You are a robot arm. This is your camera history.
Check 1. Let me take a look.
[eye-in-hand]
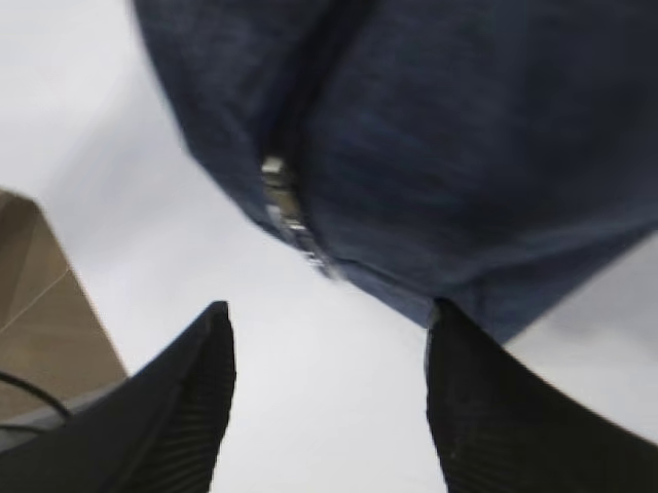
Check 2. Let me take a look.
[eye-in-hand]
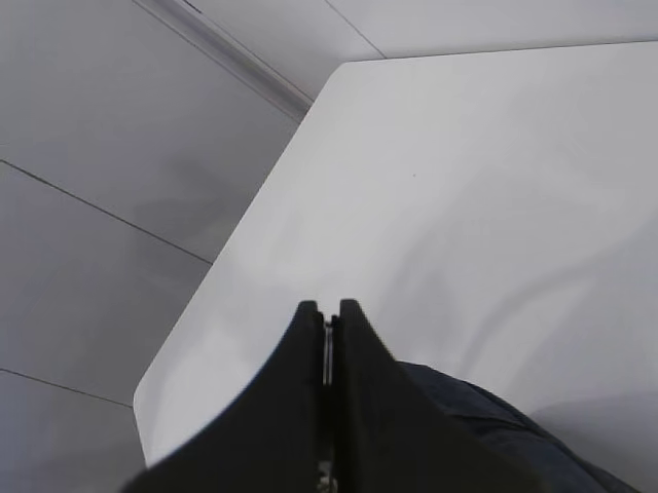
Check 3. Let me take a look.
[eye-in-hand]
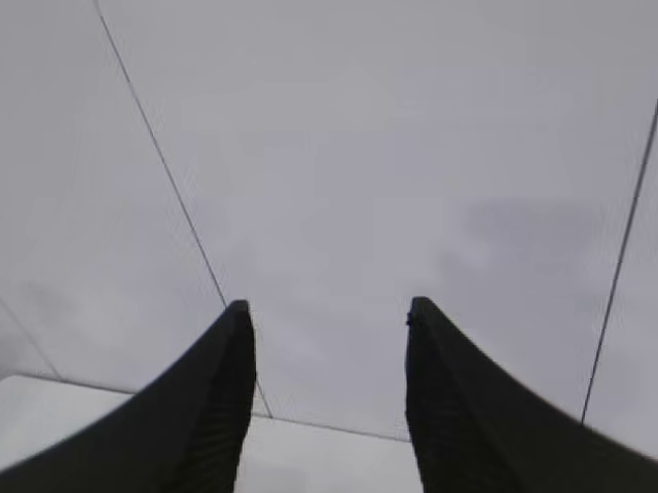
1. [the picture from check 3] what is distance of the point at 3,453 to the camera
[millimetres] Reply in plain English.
Measured from the camera, the point at 3,453 is 801 mm away.
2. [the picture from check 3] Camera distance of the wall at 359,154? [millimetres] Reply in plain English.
The wall at 359,154 lies at roughly 417 mm from the camera.
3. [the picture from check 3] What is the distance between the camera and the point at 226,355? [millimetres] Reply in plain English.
The range from the camera to the point at 226,355 is 92 mm.
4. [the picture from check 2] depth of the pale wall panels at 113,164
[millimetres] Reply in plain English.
Seen from the camera, the pale wall panels at 113,164 lies at a depth of 1116 mm.
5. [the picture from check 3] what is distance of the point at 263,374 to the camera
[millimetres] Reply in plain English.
The depth of the point at 263,374 is 687 mm.
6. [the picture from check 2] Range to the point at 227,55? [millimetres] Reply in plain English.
The point at 227,55 appears at a camera distance of 1084 mm.
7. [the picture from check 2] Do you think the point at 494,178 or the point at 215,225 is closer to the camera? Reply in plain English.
In the depth comparison of the point at 494,178 and the point at 215,225, the closer one is the point at 494,178.
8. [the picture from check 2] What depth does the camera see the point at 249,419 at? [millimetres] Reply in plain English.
In camera coordinates, the point at 249,419 has a depth of 72 mm.
